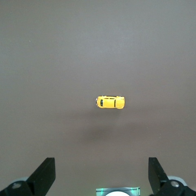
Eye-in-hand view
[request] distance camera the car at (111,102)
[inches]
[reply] 23.3 inches.
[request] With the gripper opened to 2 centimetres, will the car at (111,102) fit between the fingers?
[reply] No.
